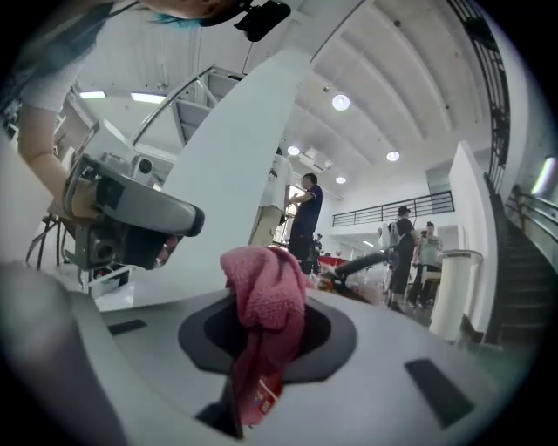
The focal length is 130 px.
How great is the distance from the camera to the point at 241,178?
0.40 meters

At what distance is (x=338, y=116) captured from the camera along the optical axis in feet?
12.52

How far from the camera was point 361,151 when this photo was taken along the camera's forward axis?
4.89 meters

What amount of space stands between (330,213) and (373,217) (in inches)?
92.66

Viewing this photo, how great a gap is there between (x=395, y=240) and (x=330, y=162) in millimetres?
5106

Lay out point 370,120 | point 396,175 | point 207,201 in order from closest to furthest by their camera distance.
point 207,201, point 370,120, point 396,175

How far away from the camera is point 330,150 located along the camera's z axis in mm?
5365

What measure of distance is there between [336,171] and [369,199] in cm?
223.6

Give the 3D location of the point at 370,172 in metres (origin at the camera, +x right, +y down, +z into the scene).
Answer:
(4.766, -2.516, 5.618)

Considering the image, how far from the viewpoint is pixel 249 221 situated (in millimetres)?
403

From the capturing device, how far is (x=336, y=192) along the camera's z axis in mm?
7296

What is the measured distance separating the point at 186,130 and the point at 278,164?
3.116 ft

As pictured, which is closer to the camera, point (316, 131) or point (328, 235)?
point (316, 131)

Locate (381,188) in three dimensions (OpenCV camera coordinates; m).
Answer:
(4.803, -1.559, 5.028)

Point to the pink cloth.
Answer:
[264, 307]

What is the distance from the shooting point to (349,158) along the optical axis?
214.06 inches

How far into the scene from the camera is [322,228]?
676.6 centimetres

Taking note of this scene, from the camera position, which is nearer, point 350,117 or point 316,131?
point 350,117
